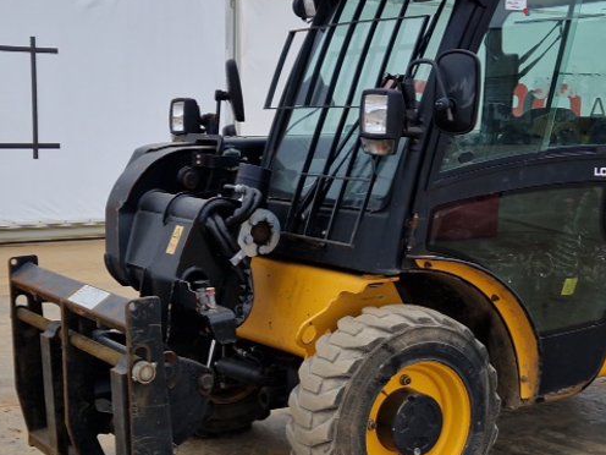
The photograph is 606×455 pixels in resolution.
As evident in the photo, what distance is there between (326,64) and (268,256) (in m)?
0.92

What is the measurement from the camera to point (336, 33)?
4.59 metres

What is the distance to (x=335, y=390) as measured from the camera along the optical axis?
3.70 meters

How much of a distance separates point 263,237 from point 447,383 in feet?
3.07

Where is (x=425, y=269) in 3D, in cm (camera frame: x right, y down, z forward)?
(48, 16, 397)

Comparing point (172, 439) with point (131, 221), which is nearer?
point (172, 439)

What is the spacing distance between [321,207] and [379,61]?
676 mm

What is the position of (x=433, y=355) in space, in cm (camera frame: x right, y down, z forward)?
(49, 49, 387)

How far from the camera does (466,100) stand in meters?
3.63

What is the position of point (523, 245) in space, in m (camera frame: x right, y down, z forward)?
(0.92, 0.07, 4.27)

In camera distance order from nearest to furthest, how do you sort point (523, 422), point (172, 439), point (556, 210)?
1. point (172, 439)
2. point (556, 210)
3. point (523, 422)

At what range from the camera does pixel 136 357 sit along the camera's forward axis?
11.4 ft

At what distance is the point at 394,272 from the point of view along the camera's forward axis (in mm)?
3903

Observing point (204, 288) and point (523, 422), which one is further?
point (523, 422)

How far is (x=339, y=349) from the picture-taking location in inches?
148

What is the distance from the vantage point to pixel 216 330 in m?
3.97

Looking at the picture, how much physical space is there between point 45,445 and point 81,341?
0.65 m

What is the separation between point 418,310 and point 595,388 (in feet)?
8.96

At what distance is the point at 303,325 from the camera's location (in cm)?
397

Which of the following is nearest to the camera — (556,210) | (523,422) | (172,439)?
(172,439)

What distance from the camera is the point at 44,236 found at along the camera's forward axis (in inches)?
494

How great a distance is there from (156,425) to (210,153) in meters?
1.50
